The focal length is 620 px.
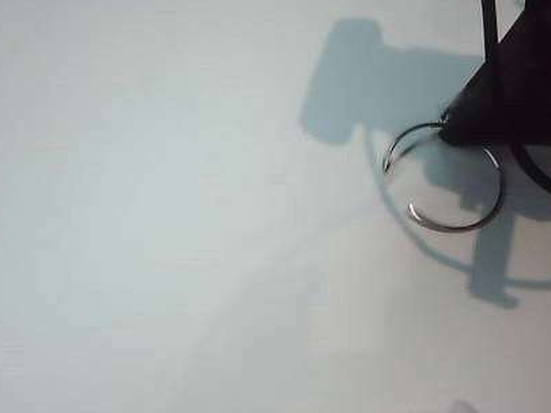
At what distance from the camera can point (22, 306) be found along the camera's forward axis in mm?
245

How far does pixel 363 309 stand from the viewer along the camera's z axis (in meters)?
0.251

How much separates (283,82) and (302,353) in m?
0.137

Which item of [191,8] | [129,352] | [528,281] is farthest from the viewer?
[191,8]

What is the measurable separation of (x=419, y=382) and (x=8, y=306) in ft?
0.540

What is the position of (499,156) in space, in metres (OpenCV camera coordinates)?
(0.105, -0.023, 0.291)

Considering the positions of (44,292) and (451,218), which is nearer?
(44,292)

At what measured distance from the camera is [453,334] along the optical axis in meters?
0.248

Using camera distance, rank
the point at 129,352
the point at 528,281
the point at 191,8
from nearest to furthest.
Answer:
the point at 129,352, the point at 528,281, the point at 191,8

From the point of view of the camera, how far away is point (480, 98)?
25.9 cm

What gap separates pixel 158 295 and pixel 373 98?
0.465ft

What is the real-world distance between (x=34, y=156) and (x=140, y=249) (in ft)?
0.223

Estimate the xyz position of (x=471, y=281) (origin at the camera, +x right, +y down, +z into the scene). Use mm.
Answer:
(83, 32, 260)

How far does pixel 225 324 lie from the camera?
0.246 m

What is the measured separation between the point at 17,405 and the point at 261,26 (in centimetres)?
21.3

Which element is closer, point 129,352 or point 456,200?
point 129,352

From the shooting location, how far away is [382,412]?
0.232 metres

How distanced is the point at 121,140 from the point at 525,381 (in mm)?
201

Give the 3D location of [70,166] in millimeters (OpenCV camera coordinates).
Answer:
(-92, -18, 278)

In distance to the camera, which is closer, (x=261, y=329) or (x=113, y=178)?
(x=261, y=329)

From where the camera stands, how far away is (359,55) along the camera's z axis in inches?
12.53

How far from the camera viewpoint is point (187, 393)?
0.761ft

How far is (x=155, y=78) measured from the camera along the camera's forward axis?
30.4 cm
